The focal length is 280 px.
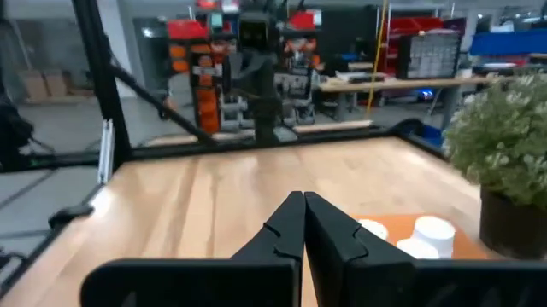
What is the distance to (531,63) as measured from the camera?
260.6 cm

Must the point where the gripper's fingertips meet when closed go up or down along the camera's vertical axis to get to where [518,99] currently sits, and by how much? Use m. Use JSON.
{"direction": "up", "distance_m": 0.073}

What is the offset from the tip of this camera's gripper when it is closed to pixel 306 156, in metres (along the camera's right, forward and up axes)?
(0.065, 0.549, 0.016)

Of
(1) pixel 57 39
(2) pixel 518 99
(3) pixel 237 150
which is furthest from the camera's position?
(1) pixel 57 39

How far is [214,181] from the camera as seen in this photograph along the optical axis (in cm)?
55.5

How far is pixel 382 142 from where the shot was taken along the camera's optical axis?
0.726 metres

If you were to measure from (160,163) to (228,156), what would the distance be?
16.2 centimetres

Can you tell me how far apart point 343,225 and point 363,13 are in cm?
489.6

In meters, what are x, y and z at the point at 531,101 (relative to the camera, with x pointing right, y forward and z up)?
(0.245, 0.260, 0.051)

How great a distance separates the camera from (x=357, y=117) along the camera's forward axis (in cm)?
352.5

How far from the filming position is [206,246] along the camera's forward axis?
37.3 centimetres

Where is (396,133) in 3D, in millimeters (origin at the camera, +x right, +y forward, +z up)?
(340, 768, 61)

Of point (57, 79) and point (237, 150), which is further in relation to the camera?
point (57, 79)

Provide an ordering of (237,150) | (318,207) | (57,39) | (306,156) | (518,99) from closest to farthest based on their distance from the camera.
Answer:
(318,207) → (518,99) → (306,156) → (237,150) → (57,39)

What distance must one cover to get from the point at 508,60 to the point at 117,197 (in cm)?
351.1

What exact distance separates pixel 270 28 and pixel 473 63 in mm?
3169

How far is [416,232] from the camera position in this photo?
0.275 m

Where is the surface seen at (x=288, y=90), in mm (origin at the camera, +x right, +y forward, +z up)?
(20, 408, 95)

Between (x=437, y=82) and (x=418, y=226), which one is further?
(x=437, y=82)

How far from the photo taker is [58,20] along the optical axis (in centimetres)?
408.8

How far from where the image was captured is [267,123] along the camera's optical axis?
28.02 inches

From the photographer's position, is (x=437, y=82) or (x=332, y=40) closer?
(x=437, y=82)

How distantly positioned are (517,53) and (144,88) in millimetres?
3381

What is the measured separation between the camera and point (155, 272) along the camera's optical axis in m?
0.035

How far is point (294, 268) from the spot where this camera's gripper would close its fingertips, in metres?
0.074

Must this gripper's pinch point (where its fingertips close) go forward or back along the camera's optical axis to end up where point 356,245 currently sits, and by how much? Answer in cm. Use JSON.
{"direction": "back", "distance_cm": 4.6}

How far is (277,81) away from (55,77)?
17.642 ft
